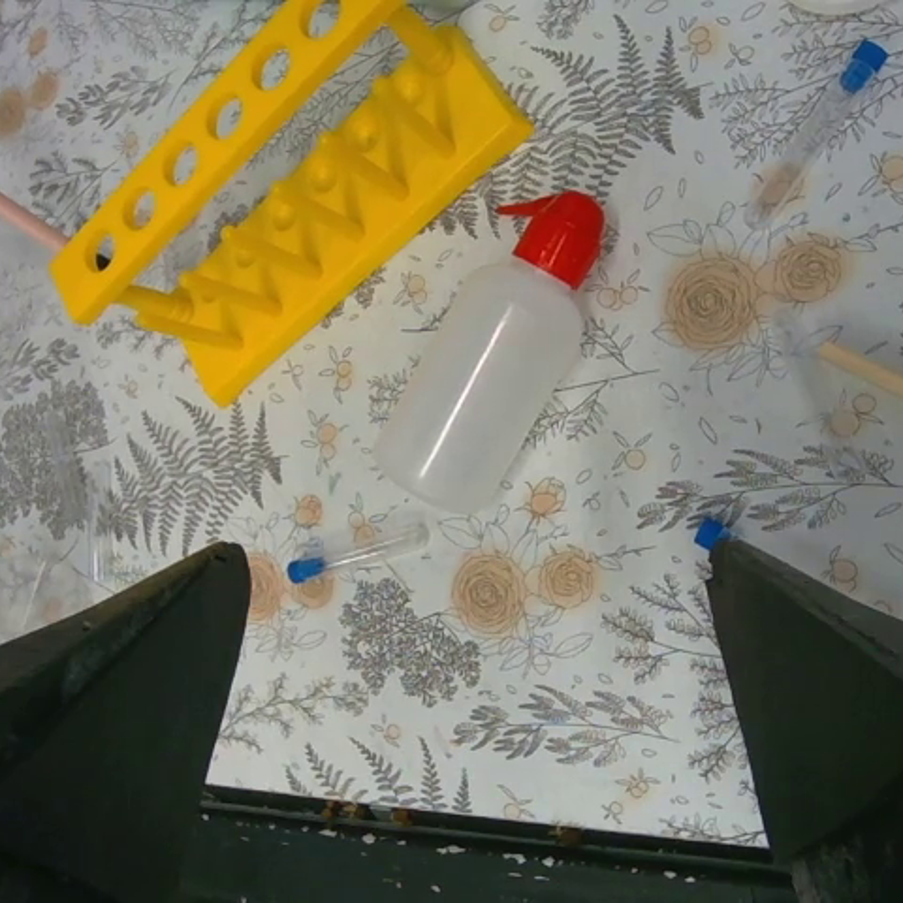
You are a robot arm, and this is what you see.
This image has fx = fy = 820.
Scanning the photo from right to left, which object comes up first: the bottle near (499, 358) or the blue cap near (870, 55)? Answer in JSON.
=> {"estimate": "the blue cap"}
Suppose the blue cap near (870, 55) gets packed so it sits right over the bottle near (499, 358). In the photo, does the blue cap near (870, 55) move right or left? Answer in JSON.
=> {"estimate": "left"}
